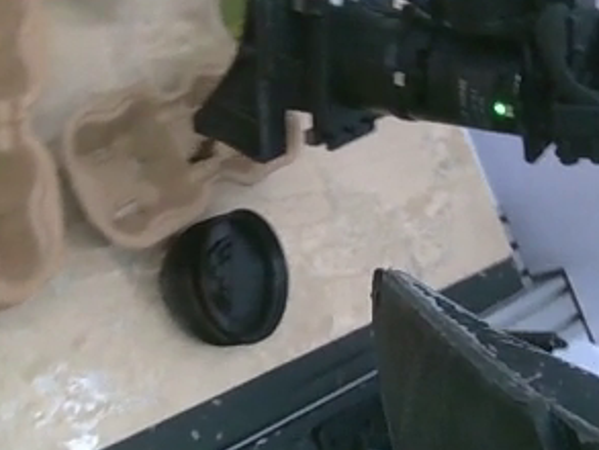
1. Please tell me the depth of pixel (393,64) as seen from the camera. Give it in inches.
16.8 in
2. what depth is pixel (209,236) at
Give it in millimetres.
550 mm
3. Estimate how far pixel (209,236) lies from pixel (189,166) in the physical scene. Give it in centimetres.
5.3 cm
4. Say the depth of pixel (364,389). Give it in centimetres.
67.1 cm
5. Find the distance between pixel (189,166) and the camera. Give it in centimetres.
56.2 cm
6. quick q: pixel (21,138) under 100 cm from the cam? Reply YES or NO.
YES
